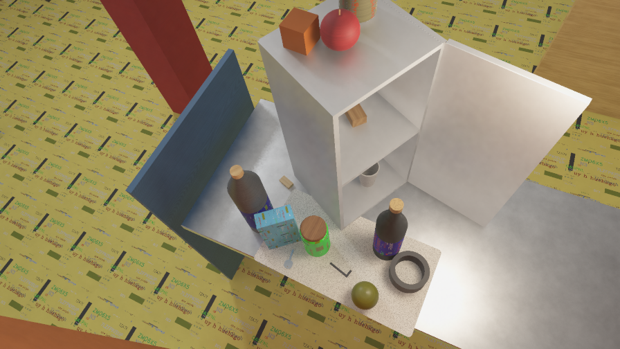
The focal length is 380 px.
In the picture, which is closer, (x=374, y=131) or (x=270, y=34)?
(x=270, y=34)

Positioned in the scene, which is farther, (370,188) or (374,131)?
(370,188)

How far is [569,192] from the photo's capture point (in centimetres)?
192.4

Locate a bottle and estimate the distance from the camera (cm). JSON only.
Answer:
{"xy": [389, 230], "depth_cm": 90.0}

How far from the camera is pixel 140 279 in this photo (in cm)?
192.3

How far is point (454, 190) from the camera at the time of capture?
1049 millimetres

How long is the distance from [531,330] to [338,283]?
49.2cm

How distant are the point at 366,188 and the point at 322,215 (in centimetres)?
15.8

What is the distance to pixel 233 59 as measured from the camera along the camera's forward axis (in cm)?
126.1

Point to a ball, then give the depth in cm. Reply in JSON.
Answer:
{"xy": [365, 295], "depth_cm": 96.8}

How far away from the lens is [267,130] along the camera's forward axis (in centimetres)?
133.2

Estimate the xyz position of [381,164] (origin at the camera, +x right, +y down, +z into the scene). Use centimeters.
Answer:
(22.6, -3.2, 121.1)

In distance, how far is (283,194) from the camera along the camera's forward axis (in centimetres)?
120.6

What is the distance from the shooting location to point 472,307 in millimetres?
996

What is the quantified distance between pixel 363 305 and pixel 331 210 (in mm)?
265

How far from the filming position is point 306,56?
0.720 metres

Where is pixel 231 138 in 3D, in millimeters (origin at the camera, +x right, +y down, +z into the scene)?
(-291, -132, 1420)

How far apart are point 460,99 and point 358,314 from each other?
1247 millimetres

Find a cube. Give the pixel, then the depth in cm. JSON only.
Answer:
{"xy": [299, 31], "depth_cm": 67.8}

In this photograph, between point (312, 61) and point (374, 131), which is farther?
point (374, 131)
